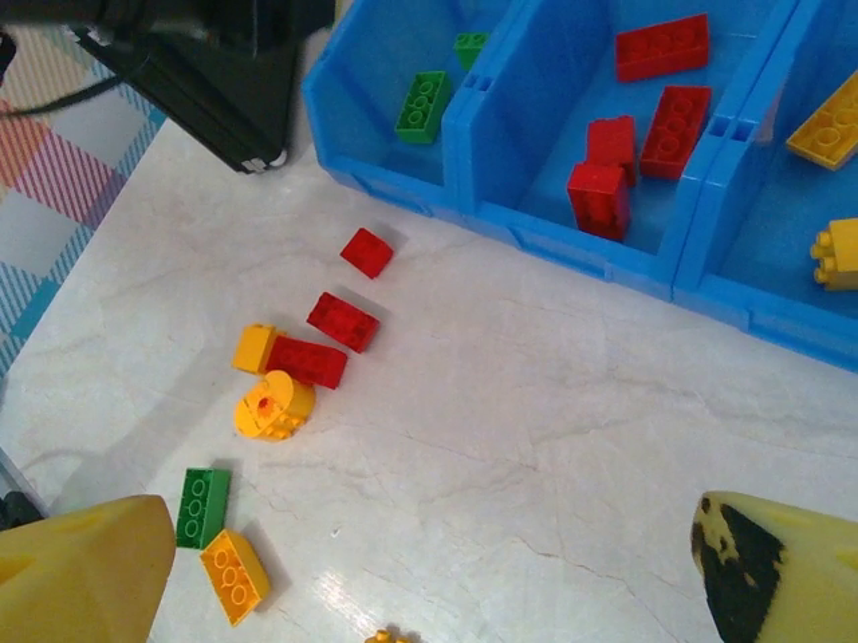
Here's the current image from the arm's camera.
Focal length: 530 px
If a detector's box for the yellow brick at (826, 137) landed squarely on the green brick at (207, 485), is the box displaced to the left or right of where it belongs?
Left
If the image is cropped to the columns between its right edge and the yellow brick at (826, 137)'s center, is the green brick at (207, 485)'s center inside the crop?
No
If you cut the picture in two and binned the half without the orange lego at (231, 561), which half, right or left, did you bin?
Right
